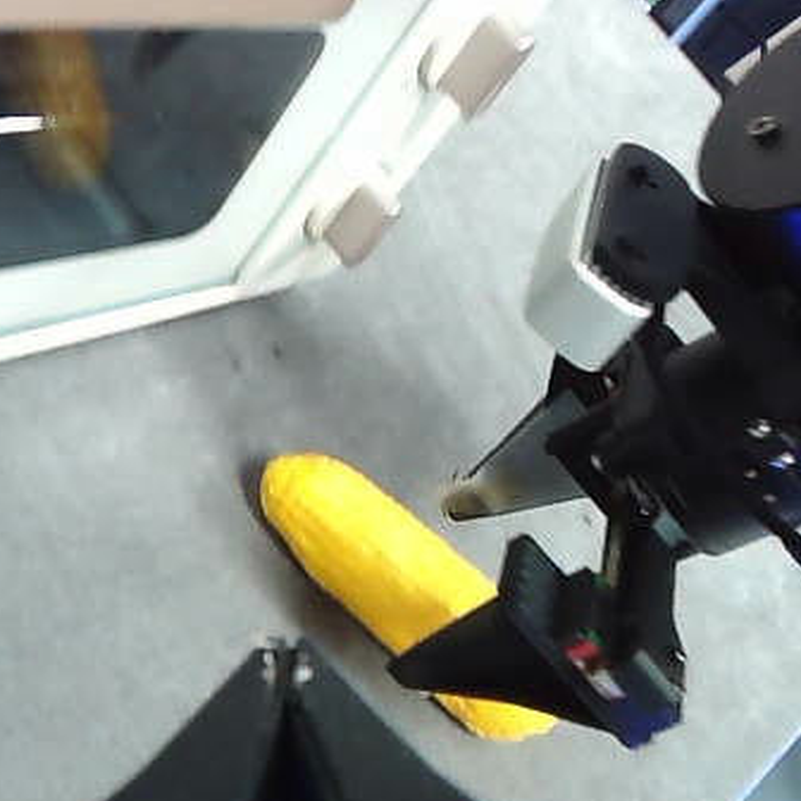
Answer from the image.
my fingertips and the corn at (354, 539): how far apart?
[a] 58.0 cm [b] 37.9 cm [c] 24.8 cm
c
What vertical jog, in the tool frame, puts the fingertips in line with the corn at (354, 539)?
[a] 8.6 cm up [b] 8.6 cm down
b
